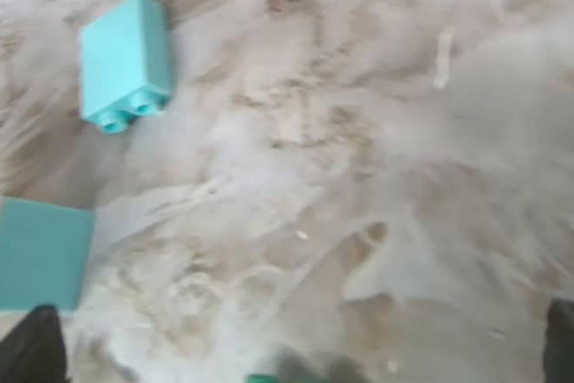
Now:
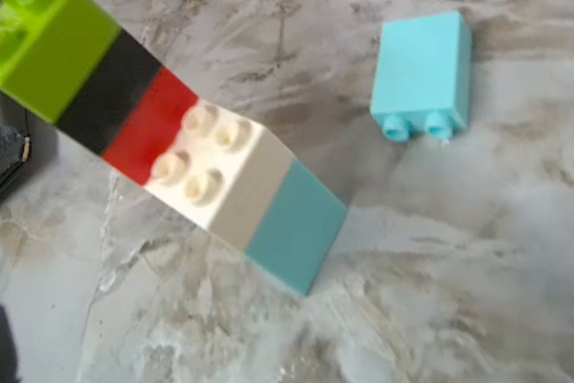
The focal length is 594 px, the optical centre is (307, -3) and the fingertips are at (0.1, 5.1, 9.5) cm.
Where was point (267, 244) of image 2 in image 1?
out of view
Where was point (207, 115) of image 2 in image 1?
out of view
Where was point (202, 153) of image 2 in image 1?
out of view
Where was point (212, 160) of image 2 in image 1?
out of view
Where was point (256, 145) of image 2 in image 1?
out of view
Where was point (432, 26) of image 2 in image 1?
[118, 15]
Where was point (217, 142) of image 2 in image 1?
out of view
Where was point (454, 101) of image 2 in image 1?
[147, 77]
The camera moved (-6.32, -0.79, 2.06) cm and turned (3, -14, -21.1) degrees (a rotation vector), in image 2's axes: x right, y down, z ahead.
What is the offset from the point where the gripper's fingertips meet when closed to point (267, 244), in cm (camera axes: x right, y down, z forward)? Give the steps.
Same point in image 1: out of view, so can't triangulate
Estimated depth ≈ 18.4 cm
Right of the camera ≈ -1.2 cm
Down from the camera ≈ 7.1 cm
From the fingertips = (right, down, depth) − fingertips = (-1.2, 7.1, 18.4) − (0.1, 5.1, 9.5) = (-1.3, 2.0, 8.9) cm
Is that point where the fingertips would close? no
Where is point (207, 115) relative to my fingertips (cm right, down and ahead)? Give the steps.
Same point in image 1: out of view, so can't triangulate
Estimated depth ≈ 18.7 cm
Right of the camera ≈ -3.1 cm
Down from the camera ≈ 3.4 cm
From the fingertips = (right, down, depth) − fingertips = (-3.1, 3.4, 18.7) − (0.1, 5.1, 9.5) = (-3.2, -1.7, 9.2) cm
Is that point where the fingertips would close? no
